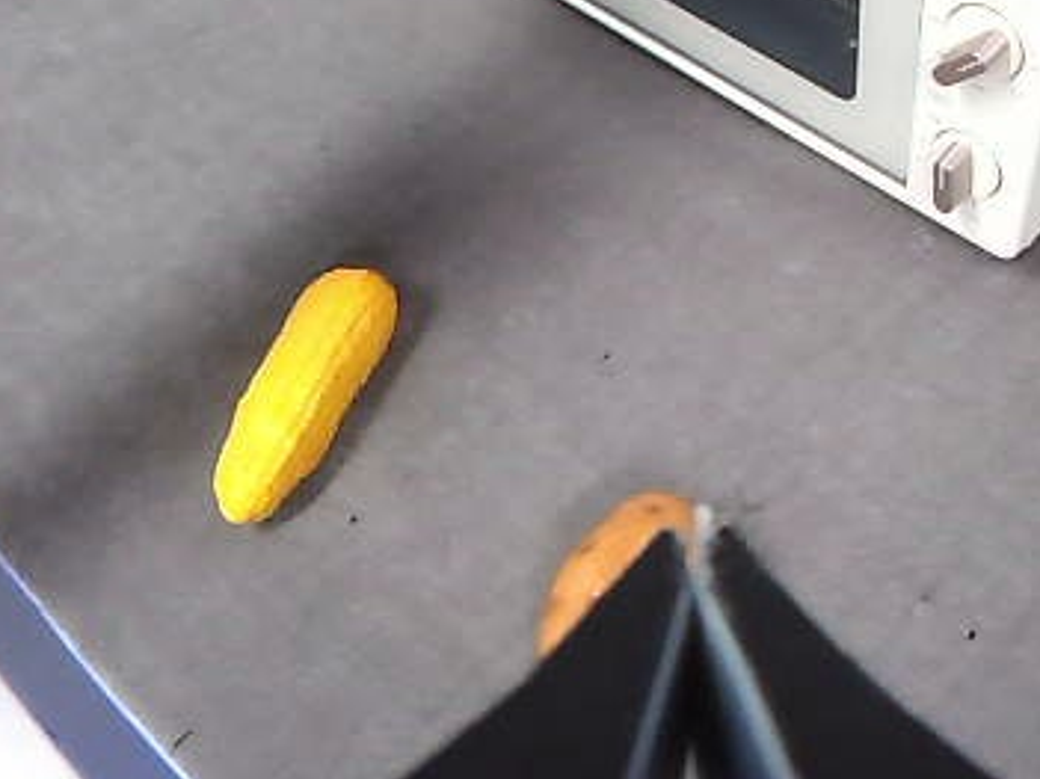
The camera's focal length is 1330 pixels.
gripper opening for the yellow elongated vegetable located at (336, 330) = 42 millimetres
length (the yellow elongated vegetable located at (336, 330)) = 131 millimetres
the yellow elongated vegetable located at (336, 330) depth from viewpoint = 620 millimetres
